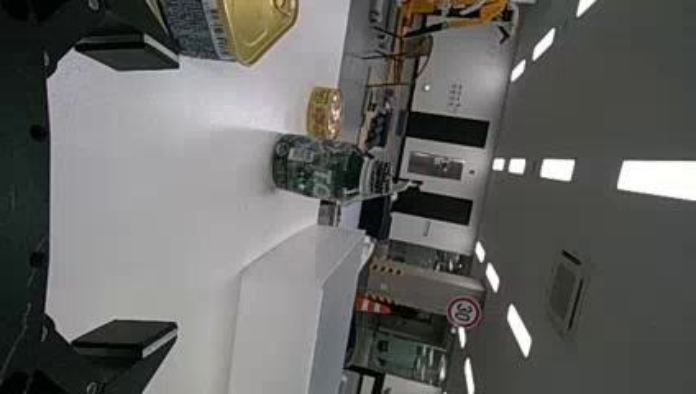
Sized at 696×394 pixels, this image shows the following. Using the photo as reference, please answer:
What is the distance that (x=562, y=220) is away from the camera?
4.326 meters

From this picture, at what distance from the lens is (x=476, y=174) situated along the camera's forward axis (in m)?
8.182

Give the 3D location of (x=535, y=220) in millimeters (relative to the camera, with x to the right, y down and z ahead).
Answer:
(2721, 365, 5132)

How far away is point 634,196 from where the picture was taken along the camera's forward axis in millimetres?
3050

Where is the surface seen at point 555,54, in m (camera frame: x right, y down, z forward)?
(3.289, -2.239, 5.593)

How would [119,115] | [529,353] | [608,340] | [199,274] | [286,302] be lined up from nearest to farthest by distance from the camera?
[119,115] < [199,274] < [286,302] < [608,340] < [529,353]

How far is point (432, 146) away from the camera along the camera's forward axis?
8295mm

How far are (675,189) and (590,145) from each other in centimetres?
155.4

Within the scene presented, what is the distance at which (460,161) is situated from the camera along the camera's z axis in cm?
821.1

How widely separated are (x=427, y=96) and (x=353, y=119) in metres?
4.278

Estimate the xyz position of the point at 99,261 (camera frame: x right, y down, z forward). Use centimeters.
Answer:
(-13.9, 3.7, 19.6)

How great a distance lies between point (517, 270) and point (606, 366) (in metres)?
2.607

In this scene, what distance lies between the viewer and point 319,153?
382 millimetres

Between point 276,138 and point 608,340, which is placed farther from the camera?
point 608,340

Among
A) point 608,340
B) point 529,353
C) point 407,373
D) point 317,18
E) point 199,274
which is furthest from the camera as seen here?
point 407,373

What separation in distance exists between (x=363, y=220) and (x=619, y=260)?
2759 mm

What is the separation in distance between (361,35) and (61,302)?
13.657 feet

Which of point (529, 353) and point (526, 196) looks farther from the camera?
point (526, 196)

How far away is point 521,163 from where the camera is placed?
246.94 inches

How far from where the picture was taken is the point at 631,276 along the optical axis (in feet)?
9.408

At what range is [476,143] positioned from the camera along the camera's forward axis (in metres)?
7.998

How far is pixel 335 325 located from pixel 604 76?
470.9 cm

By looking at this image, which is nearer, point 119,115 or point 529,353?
point 119,115
